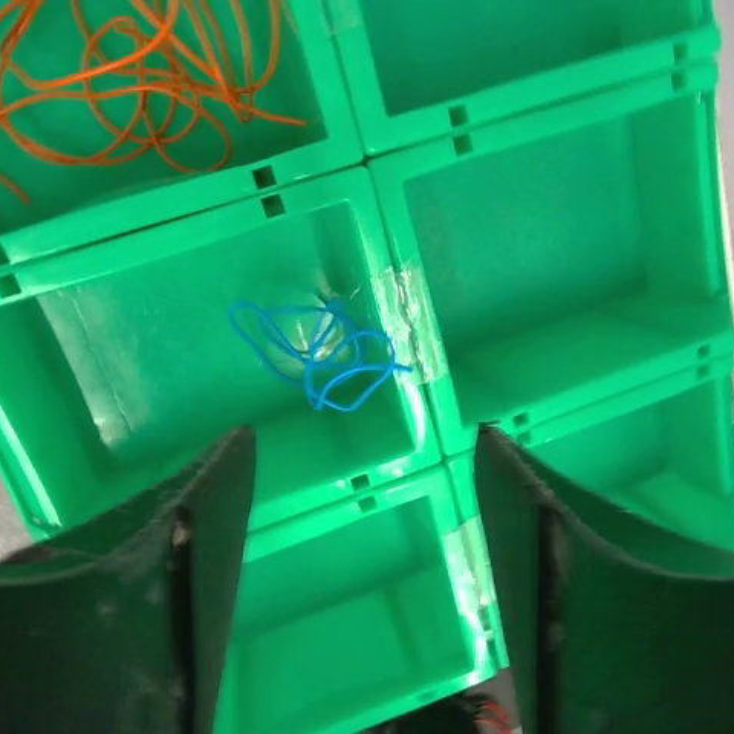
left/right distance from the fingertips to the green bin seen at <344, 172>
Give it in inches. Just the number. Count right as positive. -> -0.2
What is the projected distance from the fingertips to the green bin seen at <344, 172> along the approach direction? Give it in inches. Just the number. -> 3.9
